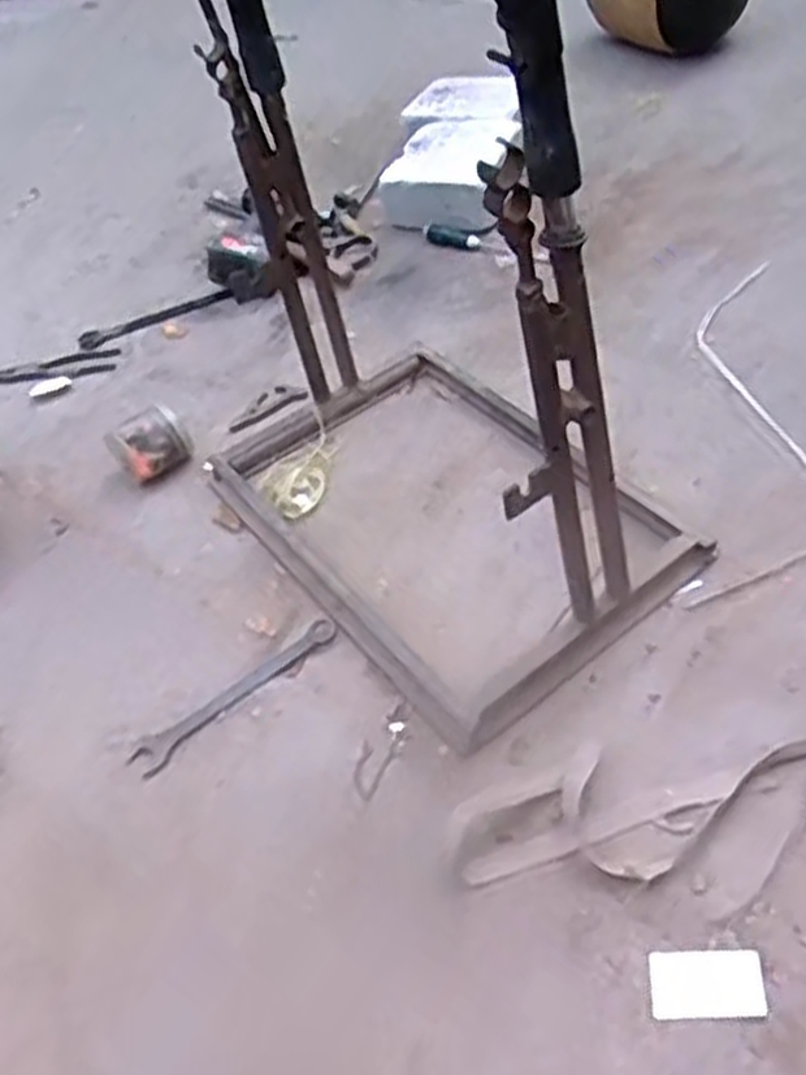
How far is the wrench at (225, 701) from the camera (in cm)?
109.8
